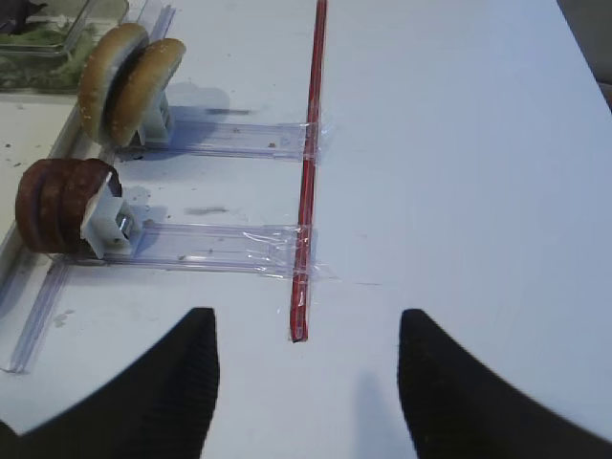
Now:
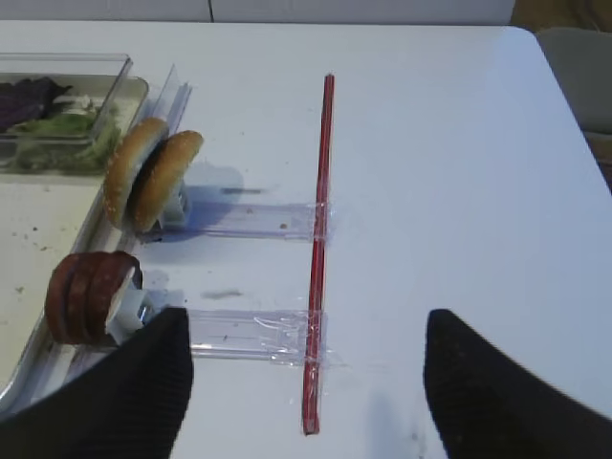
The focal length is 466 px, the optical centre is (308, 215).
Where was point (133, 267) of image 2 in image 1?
[110, 172]
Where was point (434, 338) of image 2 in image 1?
on the gripper
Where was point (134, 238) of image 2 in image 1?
[113, 156]
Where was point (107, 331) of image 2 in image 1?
[83, 236]
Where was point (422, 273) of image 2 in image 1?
[416, 190]
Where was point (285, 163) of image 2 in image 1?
[274, 85]
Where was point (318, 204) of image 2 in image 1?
[309, 124]
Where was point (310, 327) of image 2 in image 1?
[299, 241]
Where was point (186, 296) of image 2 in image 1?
[170, 212]
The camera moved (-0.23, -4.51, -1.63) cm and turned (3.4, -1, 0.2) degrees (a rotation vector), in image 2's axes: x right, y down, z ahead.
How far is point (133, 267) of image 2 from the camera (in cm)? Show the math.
In image 1: (110, 172)
Lens distortion: small
Without the rotation = (110, 172) rotated by (-3.4, 1, -0.2) degrees = (120, 201)
Parallax in y = 201 - 267 = -66 px
Pixels from centre = 201 - 215 = -14 px
Depth = (focal length * move down - pixels from centre * move ahead) / parallax = (466 * (-4.51) - (-14) * (-1.63)) / (-66) = (-2101.66 - 22.82) / (-66) = -2124.48 / (-66) = 32.2 cm
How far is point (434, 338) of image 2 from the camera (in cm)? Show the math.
In image 1: it moves with the camera, so can't triangulate
Estimated depth ≈ 10.2 cm
